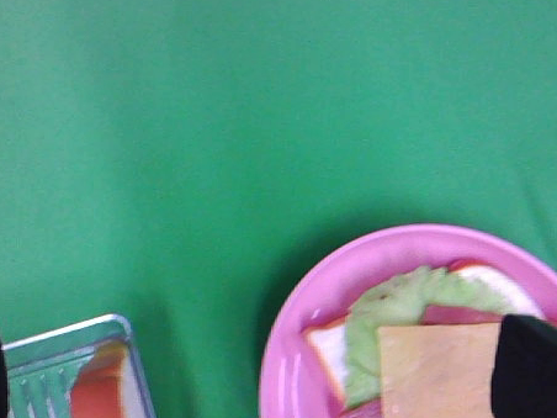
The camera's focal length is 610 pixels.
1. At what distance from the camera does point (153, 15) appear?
40.5 centimeters
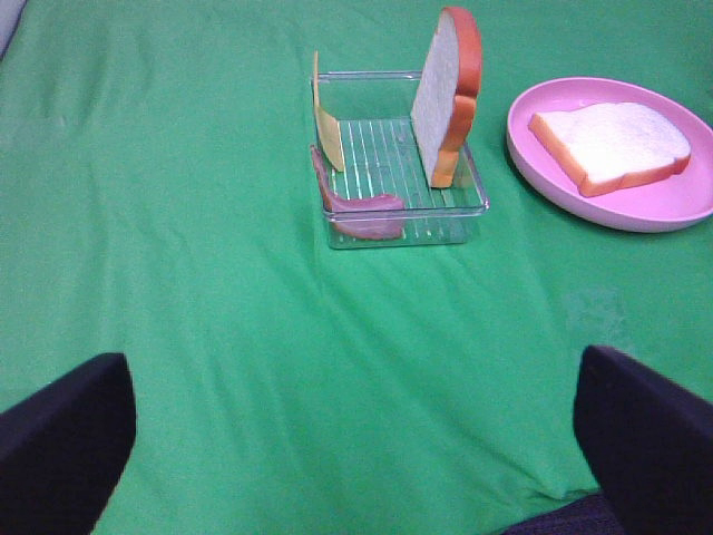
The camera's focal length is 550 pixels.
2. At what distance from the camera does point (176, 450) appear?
34.6 centimeters
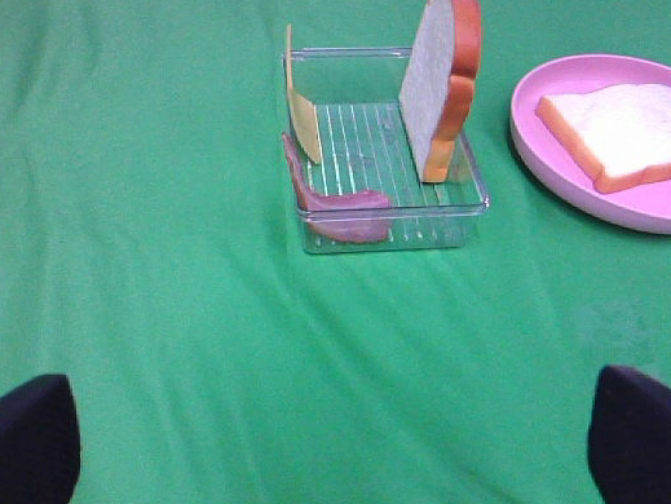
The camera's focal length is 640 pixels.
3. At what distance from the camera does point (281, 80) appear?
58.7 centimeters
